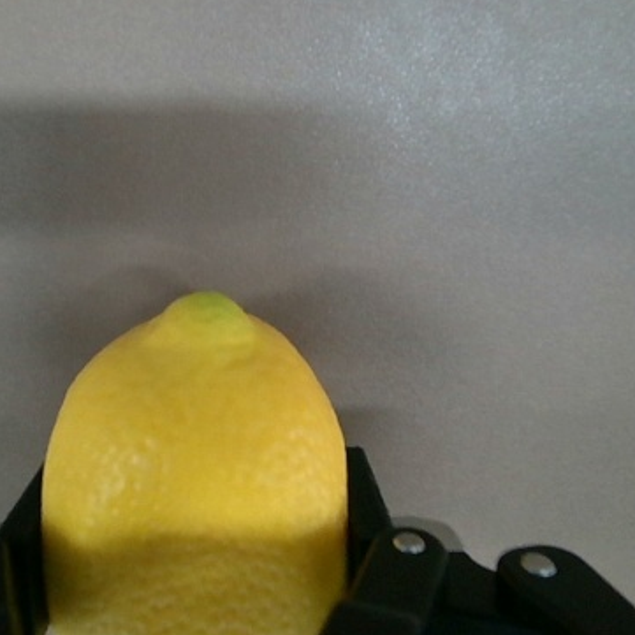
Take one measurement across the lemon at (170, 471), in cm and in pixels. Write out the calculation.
True size ≈ 5.7 cm
Opposite edges: (44, 471), (345, 471)
Apparent size = 345 - 44 = 301 px
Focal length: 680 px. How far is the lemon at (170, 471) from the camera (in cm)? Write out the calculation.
Depth = focal length · true size / apparent size = 680 · 5.7 / 301 = 12.9 cm
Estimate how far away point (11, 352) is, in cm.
17.8
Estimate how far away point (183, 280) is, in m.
0.17
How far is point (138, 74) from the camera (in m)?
0.17
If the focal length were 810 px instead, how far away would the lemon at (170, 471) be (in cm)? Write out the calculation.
Depth = focal length · true size / apparent size = 810 · 5.7 / 301 = 15.3 cm
